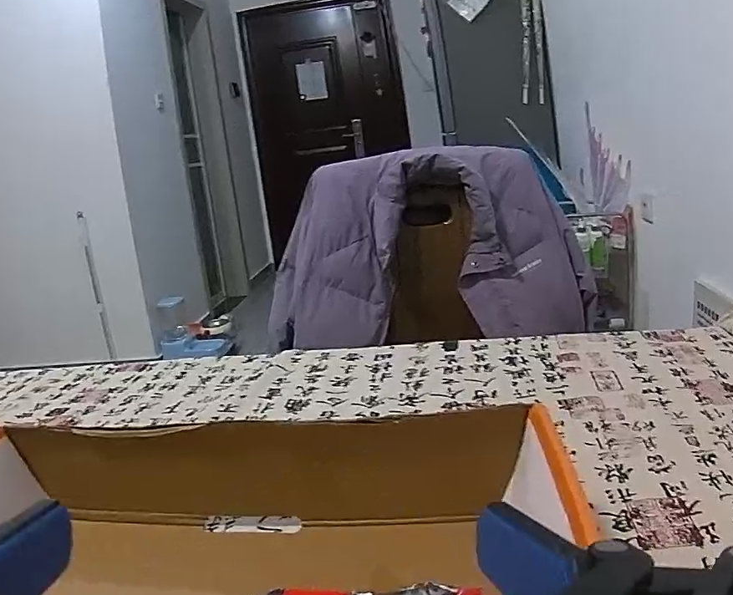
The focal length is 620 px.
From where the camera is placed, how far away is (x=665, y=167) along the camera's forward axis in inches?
60.73

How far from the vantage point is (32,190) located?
103.77 inches

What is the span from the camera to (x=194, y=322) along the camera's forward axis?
10.828 ft

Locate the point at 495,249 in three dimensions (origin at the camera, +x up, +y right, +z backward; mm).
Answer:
(89, 235, -1120)

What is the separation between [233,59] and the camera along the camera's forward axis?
440.1 centimetres

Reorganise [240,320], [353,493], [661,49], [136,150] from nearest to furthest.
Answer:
[353,493] < [661,49] < [136,150] < [240,320]

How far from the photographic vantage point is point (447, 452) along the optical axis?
0.32 metres

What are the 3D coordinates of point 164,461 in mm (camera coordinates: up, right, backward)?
(-94, -116, -336)

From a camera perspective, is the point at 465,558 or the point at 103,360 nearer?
the point at 465,558

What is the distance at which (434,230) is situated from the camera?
3.802 ft

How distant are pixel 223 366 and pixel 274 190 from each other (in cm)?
425.4

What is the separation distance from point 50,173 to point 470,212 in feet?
7.42

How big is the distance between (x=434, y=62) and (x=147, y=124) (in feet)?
4.78

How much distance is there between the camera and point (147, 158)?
9.485 feet

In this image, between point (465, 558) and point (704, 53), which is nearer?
point (465, 558)

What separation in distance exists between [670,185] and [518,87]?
1478 mm

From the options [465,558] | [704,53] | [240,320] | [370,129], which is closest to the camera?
[465,558]

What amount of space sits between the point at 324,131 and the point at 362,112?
32.2 cm

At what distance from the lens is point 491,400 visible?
489 millimetres

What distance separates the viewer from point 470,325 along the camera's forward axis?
1.16 metres

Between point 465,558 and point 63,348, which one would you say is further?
point 63,348

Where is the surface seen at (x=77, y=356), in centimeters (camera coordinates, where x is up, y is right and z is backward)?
(-27.5, -141.8, -282.6)

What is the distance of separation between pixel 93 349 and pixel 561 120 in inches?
97.30
